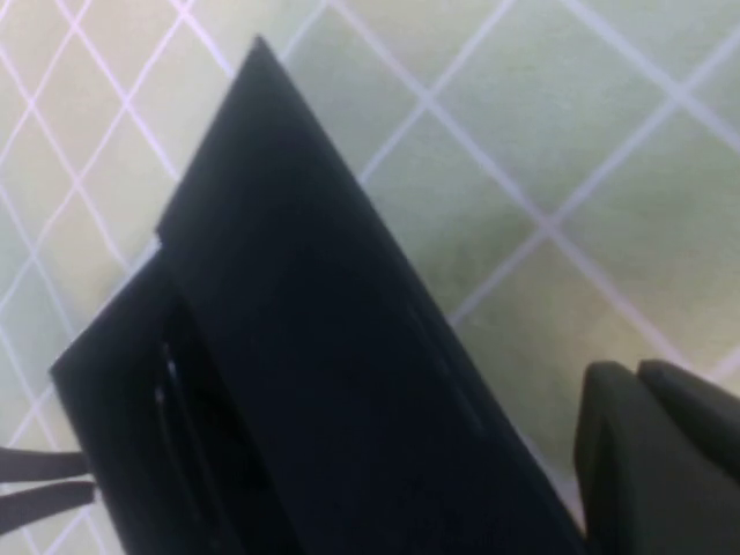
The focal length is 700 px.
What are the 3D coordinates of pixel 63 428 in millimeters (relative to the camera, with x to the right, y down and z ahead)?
(-117, 52, 271)

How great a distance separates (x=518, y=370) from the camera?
0.557 feet

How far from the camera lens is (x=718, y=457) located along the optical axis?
0.089 meters

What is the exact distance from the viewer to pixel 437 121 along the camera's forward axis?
184mm

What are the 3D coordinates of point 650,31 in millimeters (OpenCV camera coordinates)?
(63, -58, 157)

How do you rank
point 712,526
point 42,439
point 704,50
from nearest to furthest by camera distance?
point 712,526, point 704,50, point 42,439

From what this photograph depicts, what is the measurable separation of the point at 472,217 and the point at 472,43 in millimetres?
45

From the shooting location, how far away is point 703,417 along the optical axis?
97 millimetres

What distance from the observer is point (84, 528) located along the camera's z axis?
256 millimetres

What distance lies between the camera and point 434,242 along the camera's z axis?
18.3 cm

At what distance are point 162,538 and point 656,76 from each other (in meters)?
0.177

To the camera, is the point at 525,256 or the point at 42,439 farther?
the point at 42,439

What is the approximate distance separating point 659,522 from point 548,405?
90 mm

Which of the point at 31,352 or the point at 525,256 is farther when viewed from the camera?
the point at 31,352

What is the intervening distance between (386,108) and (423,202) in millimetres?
30

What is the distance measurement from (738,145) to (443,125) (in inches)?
2.73

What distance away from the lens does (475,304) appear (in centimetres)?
17.6

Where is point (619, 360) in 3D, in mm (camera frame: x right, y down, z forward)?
(56, 15, 157)

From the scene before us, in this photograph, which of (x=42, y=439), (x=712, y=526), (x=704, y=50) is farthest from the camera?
(x=42, y=439)

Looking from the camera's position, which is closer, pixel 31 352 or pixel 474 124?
pixel 474 124

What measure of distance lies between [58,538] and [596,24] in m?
0.249

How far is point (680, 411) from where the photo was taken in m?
0.100

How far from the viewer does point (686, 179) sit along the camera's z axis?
0.497 feet
